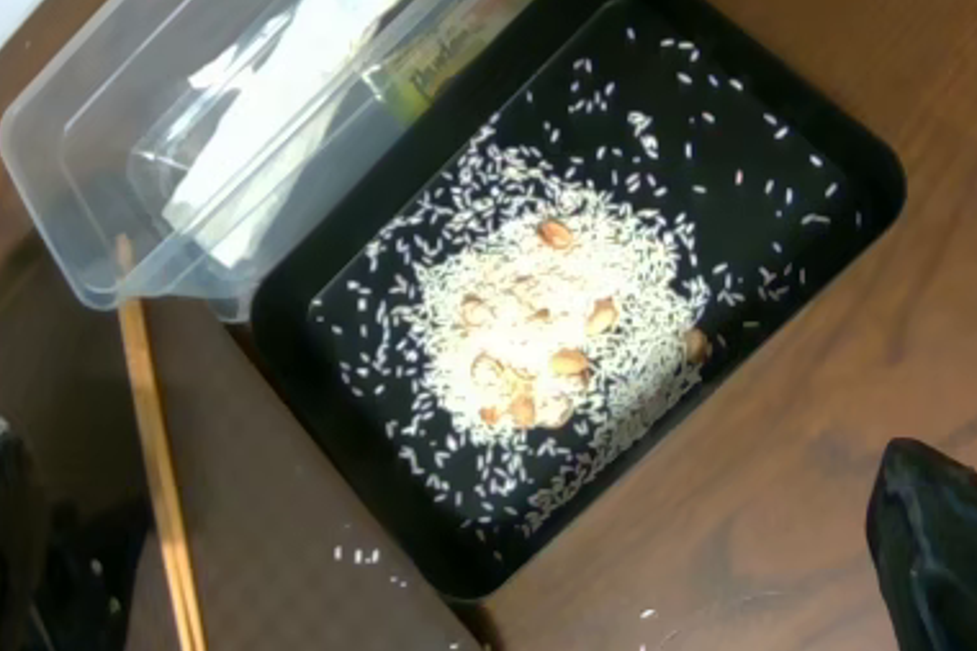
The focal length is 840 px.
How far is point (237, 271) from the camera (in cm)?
45.7
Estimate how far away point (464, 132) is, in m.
0.438
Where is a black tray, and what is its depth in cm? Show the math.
Position in the image: (777, 142)
Opposite edges: (346, 477), (768, 55)
Span in the image = sqrt((768 - 346)**2 + (477 - 55)**2) = 597 px
True span ~ 28.7 cm
Distance = focal length * true span / span in the image = 840 * 28.7 / 597 = 40.4 cm
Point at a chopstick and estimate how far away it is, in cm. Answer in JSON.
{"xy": [160, 436], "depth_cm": 47.2}
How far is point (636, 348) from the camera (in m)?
0.390
